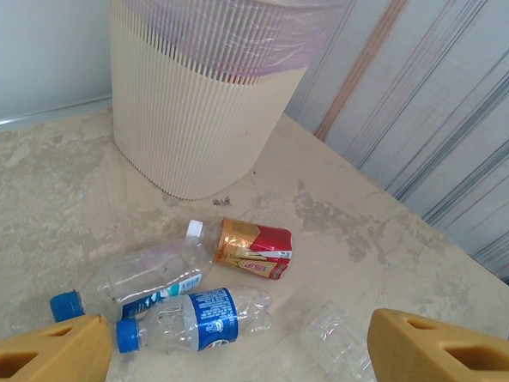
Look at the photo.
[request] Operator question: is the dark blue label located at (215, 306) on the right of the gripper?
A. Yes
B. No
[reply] B
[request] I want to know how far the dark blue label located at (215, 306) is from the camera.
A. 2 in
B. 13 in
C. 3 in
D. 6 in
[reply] B
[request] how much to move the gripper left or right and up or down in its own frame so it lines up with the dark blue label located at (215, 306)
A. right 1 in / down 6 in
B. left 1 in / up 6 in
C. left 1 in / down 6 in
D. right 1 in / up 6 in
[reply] C
